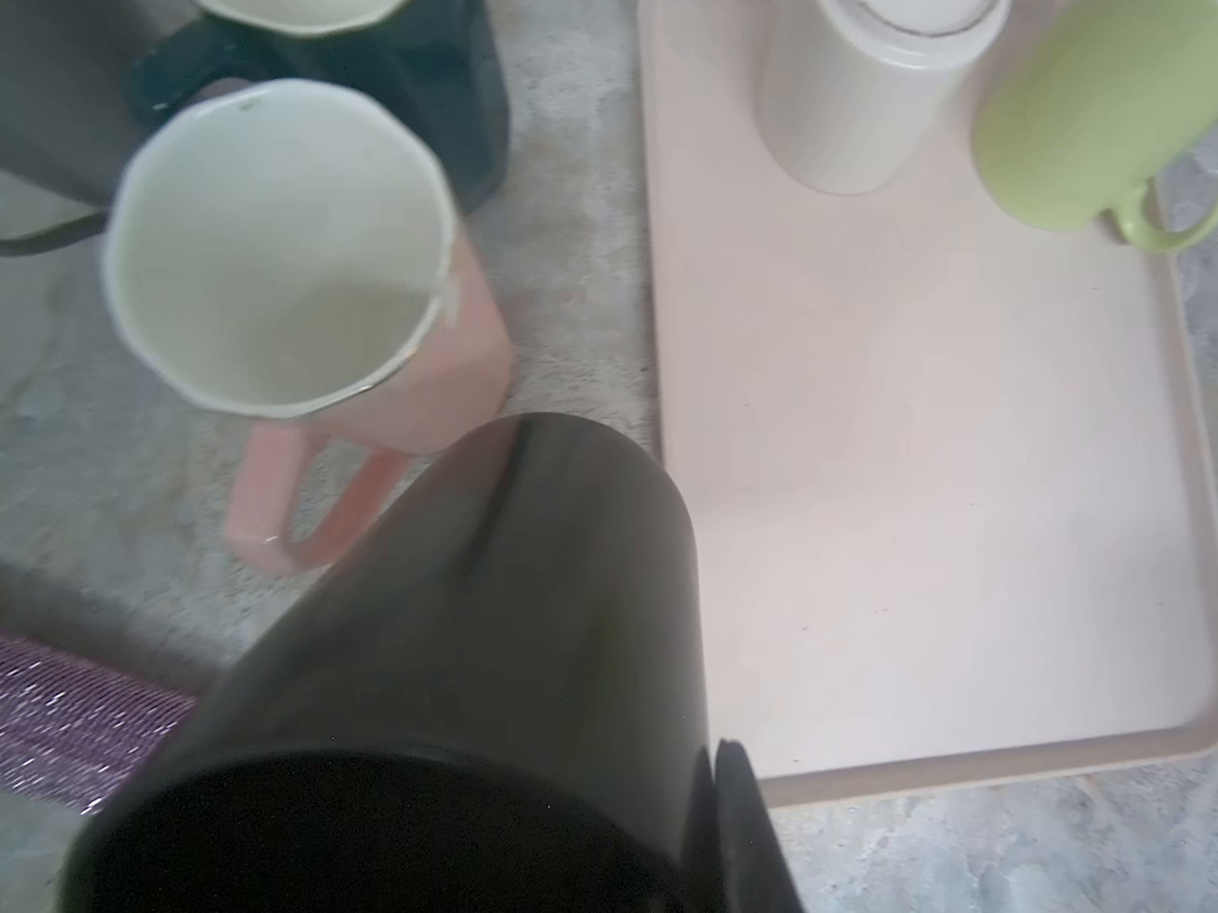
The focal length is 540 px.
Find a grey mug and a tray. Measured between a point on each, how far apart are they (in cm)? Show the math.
Grey mug: pixel (42, 29), depth ≈ 16.1 cm
Tray: pixel (934, 441), depth ≈ 26.7 cm
Gap in the image plane ≈ 33.1 cm
Depth gap = 26.7 - 16.1 = 10.6 cm
Distance = √(gap in the image plane² + depth gap²) = √(33.1² + 10.6²) = 34.8 cm
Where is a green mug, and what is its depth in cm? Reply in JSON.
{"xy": [1177, 39], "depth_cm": 20.1}
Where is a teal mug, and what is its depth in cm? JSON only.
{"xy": [361, 15], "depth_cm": 15.3}
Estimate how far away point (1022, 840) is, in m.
0.249
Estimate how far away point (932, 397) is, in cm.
27.0
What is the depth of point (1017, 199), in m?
0.280
